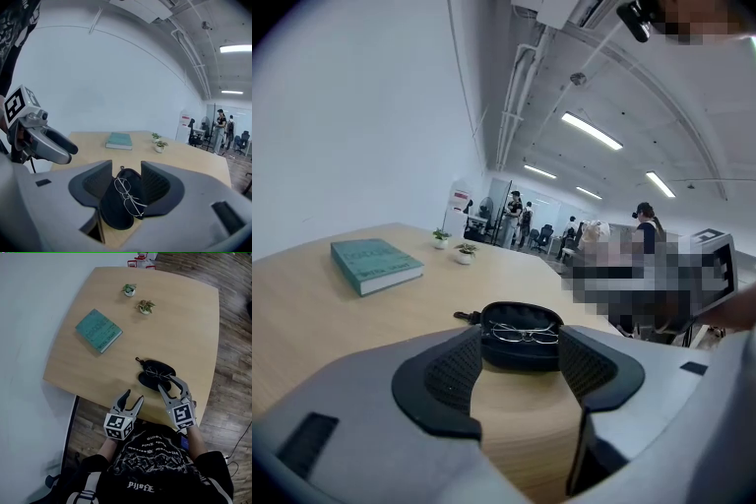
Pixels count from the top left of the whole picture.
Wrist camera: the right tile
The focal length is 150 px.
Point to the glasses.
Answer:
[527, 336]

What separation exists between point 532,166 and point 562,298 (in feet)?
17.777

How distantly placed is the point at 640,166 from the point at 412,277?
18.086 feet

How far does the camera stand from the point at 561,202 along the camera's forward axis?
487.4cm

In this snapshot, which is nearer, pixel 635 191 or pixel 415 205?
pixel 415 205

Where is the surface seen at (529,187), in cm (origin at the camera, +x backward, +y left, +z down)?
(-499.4, -86.2, -230.9)

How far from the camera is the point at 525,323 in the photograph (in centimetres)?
28.0

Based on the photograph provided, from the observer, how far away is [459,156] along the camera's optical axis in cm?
194.6

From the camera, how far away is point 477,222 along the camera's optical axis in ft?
11.340

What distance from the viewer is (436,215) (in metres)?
1.836

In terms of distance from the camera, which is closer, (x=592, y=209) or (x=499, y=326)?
(x=499, y=326)

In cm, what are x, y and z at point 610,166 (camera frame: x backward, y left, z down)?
(-367.1, -336.7, -282.0)

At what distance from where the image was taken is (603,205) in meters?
4.517

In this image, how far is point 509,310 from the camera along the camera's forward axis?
0.953 feet

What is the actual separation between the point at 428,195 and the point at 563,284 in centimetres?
150.8

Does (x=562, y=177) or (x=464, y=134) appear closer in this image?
(x=464, y=134)

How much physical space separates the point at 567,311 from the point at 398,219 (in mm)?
1232

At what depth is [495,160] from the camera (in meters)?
4.780
